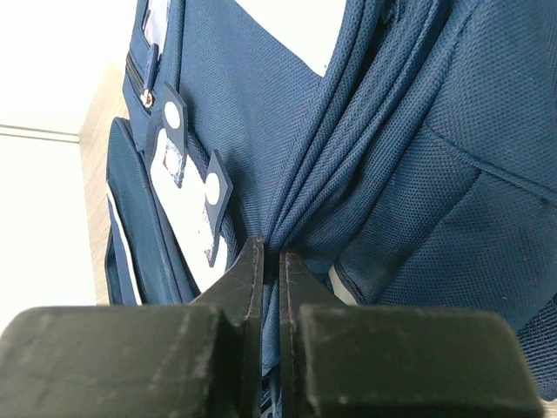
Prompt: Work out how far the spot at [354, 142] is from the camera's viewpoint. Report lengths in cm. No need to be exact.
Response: The spot at [354, 142] sits about 10 centimeters away.

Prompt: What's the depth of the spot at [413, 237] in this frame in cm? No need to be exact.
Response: 10 centimeters, roughly.

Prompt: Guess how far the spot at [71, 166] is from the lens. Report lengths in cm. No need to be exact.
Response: Close to 87 centimeters.

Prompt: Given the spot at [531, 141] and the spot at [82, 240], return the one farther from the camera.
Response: The more distant is the spot at [82, 240].

